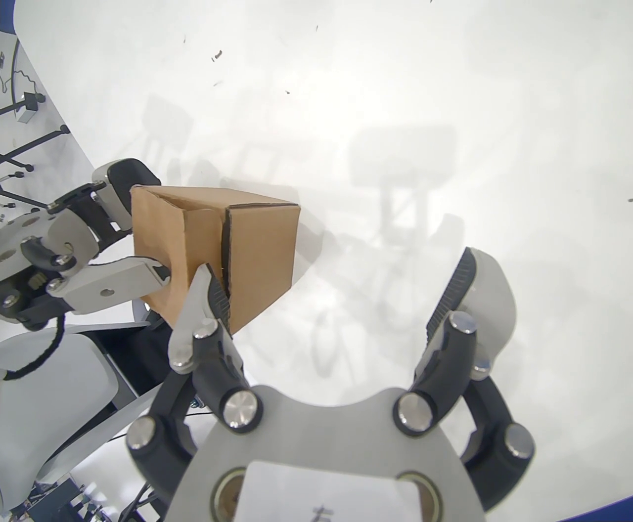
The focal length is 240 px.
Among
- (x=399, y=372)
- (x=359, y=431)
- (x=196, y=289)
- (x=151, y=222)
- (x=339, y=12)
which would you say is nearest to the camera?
(x=359, y=431)

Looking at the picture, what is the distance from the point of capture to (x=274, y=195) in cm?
19.4

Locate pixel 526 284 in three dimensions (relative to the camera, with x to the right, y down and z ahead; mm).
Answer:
(126, 25, 150)

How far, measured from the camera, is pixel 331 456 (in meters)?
0.05

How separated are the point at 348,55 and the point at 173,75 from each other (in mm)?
167

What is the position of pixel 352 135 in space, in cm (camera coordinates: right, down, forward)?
(1.7, -7.8, 16.6)

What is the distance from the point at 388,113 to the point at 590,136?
0.11m

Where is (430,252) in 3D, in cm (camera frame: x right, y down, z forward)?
(7.1, 0.4, 16.5)

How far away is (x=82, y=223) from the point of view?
153mm

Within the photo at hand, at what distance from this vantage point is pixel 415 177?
0.16m

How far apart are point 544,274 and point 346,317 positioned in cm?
13.5

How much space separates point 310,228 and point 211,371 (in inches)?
5.36

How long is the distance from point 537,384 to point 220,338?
0.21 metres

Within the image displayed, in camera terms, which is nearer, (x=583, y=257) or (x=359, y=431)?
(x=359, y=431)

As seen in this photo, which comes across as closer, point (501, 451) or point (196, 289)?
point (501, 451)

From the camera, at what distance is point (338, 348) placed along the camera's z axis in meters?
0.20

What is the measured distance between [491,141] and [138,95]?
1.038ft

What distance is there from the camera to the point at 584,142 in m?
0.13

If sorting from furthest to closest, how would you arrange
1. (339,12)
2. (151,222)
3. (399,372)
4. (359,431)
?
(399,372)
(339,12)
(151,222)
(359,431)

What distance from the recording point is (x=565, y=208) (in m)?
0.14

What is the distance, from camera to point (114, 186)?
171 millimetres

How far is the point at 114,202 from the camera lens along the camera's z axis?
6.77 inches

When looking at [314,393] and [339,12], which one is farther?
[314,393]
